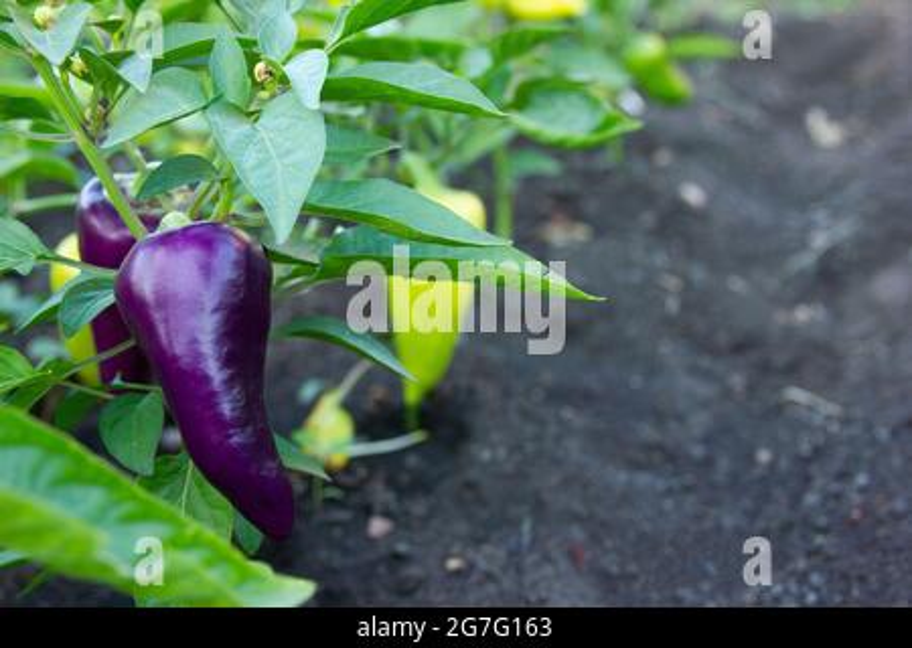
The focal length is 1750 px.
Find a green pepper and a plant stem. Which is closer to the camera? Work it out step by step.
Green pepper: pixel (446, 292), depth ≈ 82.3 cm
Plant stem: pixel (88, 148), depth ≈ 62.0 cm
Depths: 62.0 < 82.3
Closer to the camera: plant stem
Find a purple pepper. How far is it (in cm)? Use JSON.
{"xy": [213, 357], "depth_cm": 58.1}
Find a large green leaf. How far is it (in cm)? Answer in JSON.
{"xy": [448, 256], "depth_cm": 62.4}
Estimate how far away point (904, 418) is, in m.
0.928
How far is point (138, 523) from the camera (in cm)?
47.5
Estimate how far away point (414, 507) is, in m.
0.858
